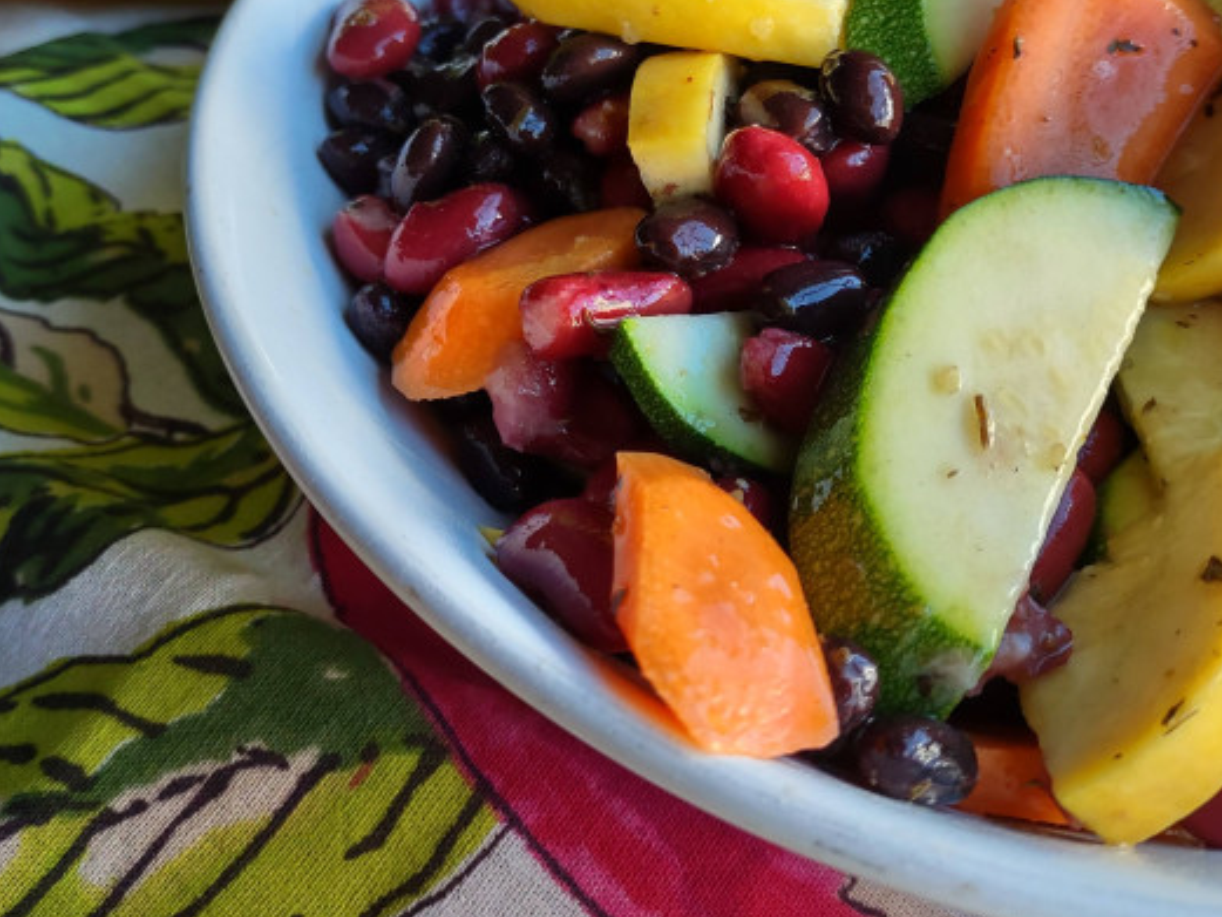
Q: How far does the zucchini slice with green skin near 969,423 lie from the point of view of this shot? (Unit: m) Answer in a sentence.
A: The depth of the zucchini slice with green skin near 969,423 is 0.20 m.
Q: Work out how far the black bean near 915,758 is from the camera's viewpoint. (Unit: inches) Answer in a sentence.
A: The black bean near 915,758 has a depth from the camera of 7 in.
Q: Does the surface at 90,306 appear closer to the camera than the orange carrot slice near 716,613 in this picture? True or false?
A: False.
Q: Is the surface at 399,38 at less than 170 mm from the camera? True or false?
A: False.
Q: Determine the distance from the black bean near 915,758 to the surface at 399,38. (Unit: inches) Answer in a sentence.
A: The black bean near 915,758 and the surface at 399,38 sit about 5 in from each other.
